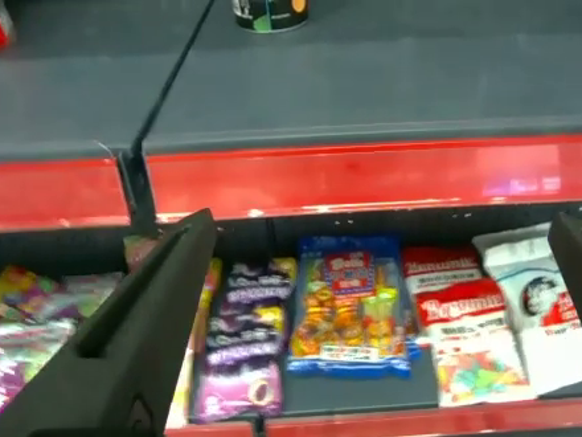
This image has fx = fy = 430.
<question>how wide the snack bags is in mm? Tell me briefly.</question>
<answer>From the image, the width of the snack bags is estimated at 162 mm.</answer>
